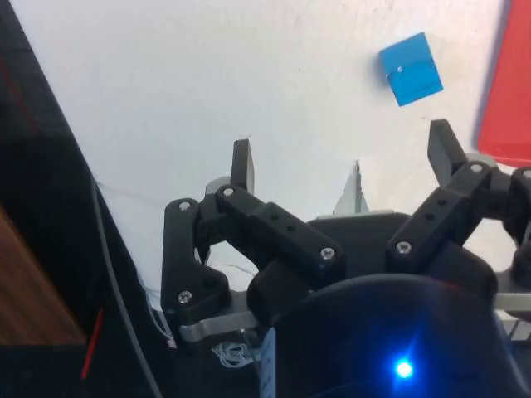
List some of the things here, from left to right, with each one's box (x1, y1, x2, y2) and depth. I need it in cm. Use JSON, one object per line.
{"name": "blue cube", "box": [380, 33, 443, 106], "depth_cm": 53.3}
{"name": "red plastic tray", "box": [478, 0, 531, 167], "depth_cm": 64.7}

